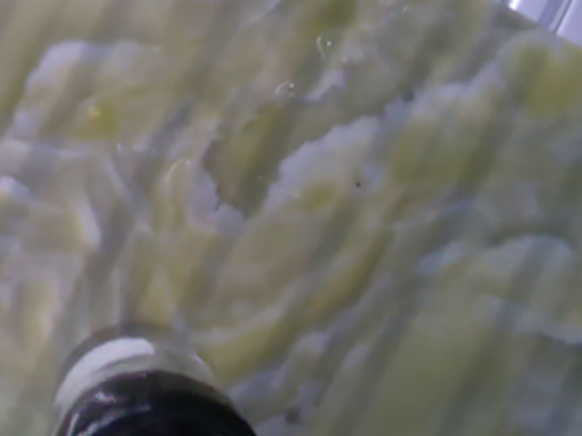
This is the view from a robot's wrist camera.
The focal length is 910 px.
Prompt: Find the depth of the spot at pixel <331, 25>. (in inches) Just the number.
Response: 14.8

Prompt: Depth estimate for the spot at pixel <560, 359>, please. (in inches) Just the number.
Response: 15.9

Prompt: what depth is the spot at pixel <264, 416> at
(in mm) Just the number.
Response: 374

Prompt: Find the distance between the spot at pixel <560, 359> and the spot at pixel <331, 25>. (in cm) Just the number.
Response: 16.9

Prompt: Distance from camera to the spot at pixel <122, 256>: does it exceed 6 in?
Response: Yes

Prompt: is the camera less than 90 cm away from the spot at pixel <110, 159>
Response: Yes

